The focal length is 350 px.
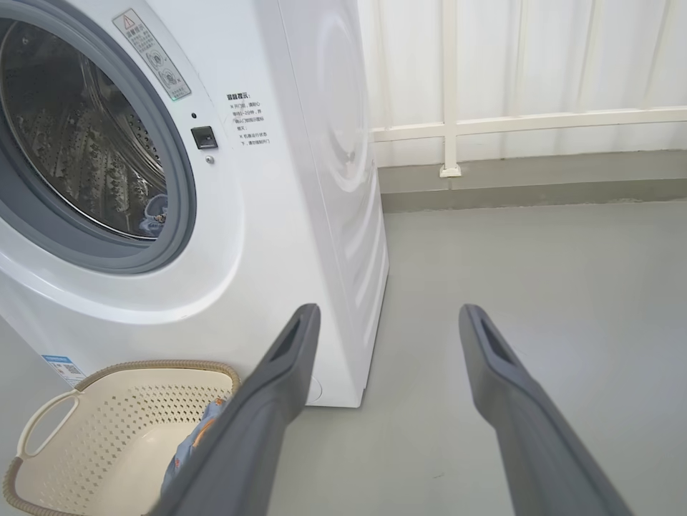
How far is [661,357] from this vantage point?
0.532 m

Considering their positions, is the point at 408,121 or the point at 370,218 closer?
the point at 370,218

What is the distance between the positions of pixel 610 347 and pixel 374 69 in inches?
36.76

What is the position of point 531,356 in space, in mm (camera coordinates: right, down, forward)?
(335, 177, 595)

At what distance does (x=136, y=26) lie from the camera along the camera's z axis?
0.314 metres

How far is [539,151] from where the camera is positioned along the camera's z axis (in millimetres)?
1154

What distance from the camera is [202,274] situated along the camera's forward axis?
0.476 m

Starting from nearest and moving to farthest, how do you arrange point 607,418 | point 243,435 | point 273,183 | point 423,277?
point 243,435
point 273,183
point 607,418
point 423,277

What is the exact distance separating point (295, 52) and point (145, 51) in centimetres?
13.4

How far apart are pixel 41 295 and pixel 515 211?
1.125m

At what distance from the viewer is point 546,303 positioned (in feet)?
2.285

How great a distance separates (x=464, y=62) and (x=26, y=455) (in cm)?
125.4

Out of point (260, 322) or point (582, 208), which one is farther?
point (582, 208)

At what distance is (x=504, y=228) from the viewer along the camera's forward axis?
98.2cm

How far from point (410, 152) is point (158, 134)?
37.41 inches

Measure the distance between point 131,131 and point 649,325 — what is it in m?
1.033

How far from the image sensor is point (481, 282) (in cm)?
79.5

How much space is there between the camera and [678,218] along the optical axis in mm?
852

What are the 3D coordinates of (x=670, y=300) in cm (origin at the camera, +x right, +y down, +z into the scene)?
(65.4, 8.6, 62.6)

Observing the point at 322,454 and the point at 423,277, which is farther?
the point at 423,277

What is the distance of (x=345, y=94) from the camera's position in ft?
1.630

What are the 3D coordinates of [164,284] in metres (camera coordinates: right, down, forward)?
(-0.245, 0.036, 0.505)

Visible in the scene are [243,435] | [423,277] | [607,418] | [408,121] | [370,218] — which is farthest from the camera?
[408,121]
